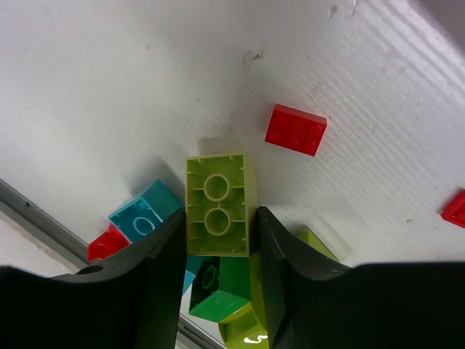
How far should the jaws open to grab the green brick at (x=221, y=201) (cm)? 3.5 centimetres.
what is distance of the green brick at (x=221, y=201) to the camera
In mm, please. 136 millimetres.
